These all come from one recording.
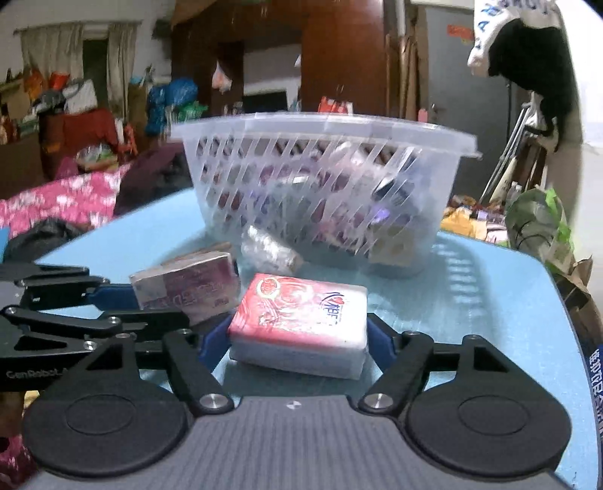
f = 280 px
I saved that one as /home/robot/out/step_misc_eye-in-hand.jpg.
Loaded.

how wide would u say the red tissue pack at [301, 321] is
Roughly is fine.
0.06 m
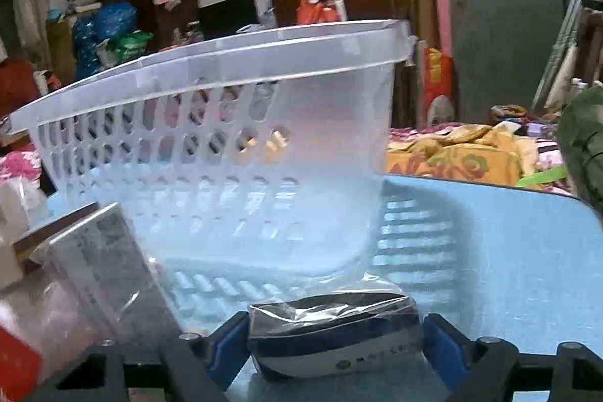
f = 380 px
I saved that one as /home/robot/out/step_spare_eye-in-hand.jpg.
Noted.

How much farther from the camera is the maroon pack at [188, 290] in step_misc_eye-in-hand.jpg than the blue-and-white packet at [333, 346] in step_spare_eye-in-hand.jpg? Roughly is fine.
0.04 m
